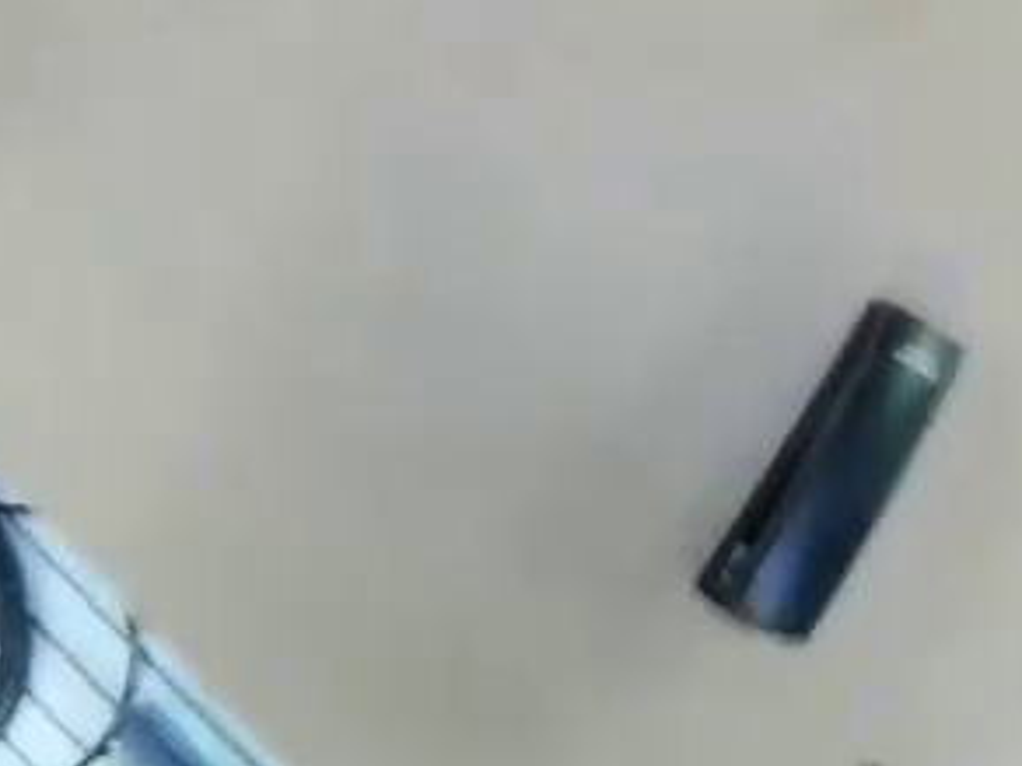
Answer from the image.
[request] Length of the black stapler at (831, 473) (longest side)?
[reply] 11.4 cm
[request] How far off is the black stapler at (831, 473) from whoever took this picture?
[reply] 39.2 cm
